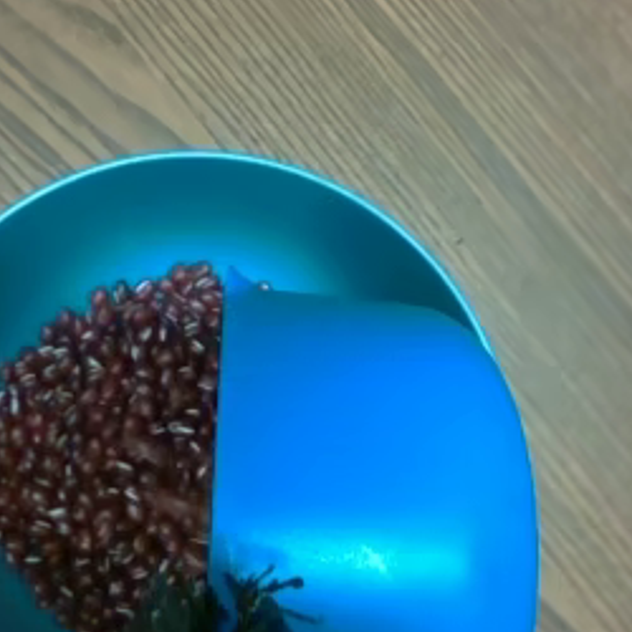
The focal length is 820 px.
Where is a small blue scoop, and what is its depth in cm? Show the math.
Position in the image: (375, 496)
Endpoints: (213, 523), (536, 544)
Apparent size = sqrt((536 - 213)**2 + (544 - 523)**2) = 324 px
Real size ~ 4.5 cm
Depth = focal length * real size / apparent size = 820 * 4.5 / 324 = 11.4 cm
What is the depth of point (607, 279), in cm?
33.6
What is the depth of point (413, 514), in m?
0.109
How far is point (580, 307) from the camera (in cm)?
33.4
